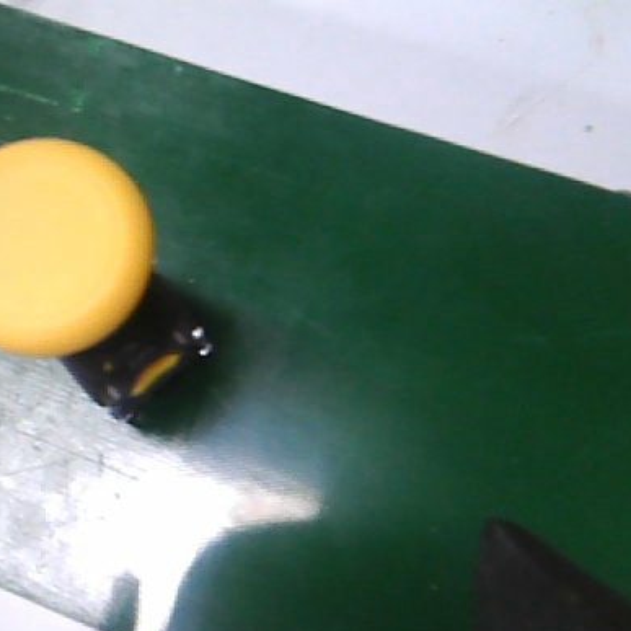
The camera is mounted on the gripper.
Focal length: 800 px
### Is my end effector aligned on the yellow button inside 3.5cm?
No.

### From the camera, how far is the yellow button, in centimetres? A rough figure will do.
~13cm.

